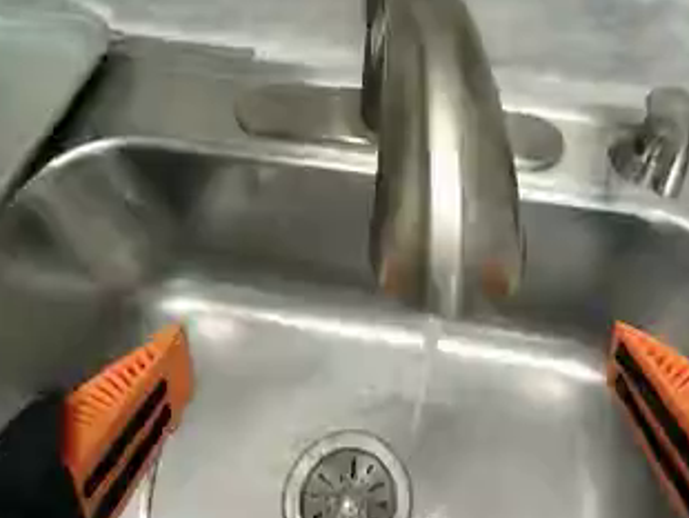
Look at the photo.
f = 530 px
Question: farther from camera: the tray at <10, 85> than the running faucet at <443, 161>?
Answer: yes

